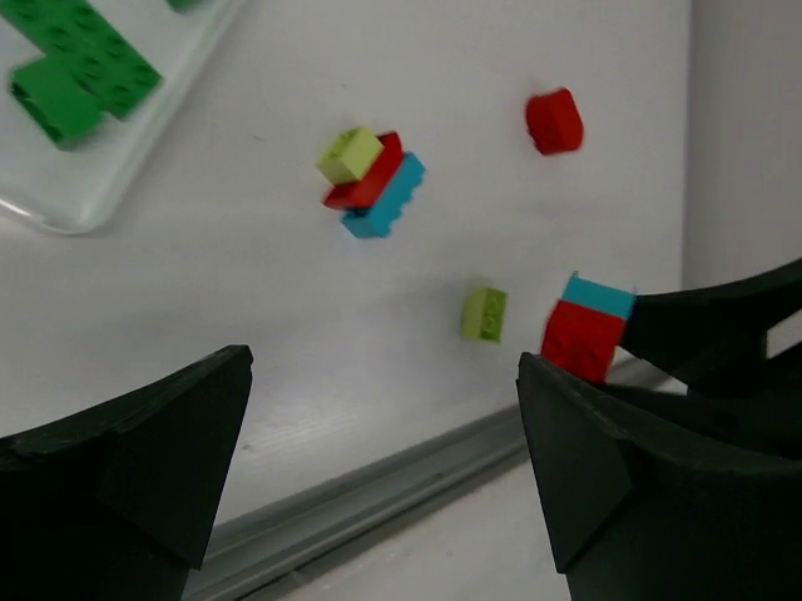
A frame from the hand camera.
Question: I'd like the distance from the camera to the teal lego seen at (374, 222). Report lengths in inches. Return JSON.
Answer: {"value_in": 13}

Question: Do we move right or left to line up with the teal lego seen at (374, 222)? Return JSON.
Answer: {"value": "left"}

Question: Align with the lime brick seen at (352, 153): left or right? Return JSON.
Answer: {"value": "left"}

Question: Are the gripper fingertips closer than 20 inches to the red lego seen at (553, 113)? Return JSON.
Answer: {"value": true}

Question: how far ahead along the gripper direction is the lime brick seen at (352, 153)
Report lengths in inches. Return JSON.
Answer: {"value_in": 8}

